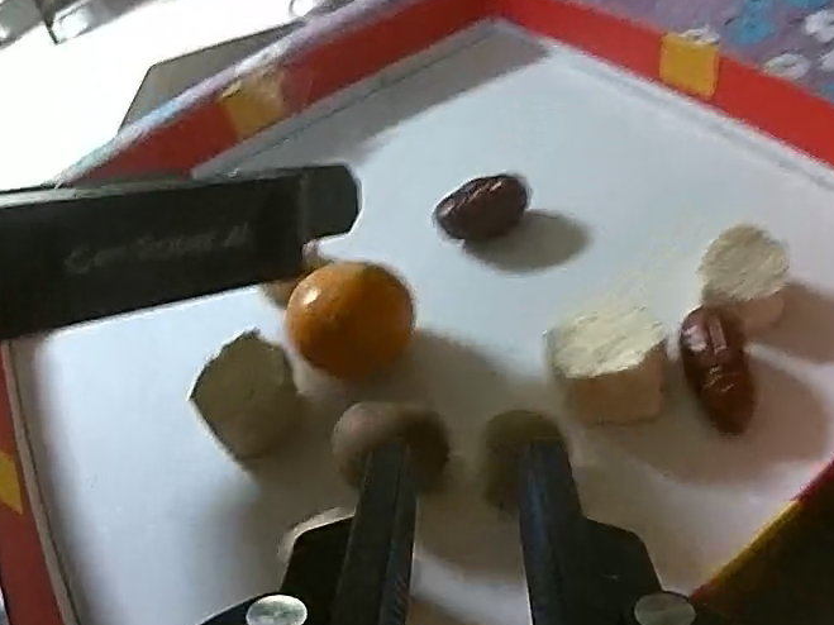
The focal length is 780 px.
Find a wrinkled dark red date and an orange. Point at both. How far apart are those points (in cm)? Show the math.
Wrinkled dark red date: at (709, 337), depth: about 17.9 cm
Orange: at (351, 319), depth: about 19.2 cm
Offset across the image: about 8.6 cm
Depth offset = 19.2 - 17.9 = 1.3 cm
Straight-line distance = sqrt(offset across the image^2 + depth offset^2) = sqrt(8.6^2 + 1.3^2) = 8.7 cm
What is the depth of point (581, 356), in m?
0.18
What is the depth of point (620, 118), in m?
0.28
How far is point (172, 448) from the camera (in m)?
0.21
